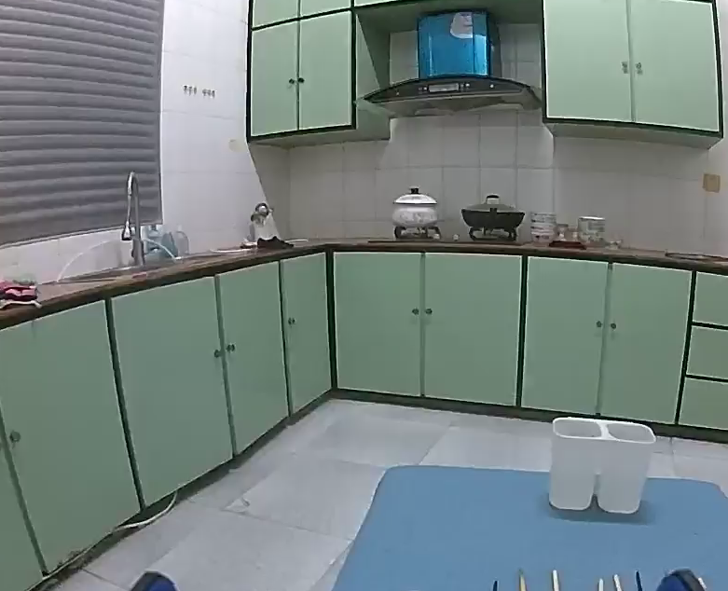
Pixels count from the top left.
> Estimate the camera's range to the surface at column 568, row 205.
Approximately 280.2 centimetres.
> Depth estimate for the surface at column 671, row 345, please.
Approximately 218.4 centimetres.
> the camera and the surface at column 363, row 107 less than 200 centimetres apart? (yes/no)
No.
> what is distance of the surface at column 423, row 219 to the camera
Approximately 280.8 centimetres.
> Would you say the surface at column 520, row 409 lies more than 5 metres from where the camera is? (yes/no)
No.
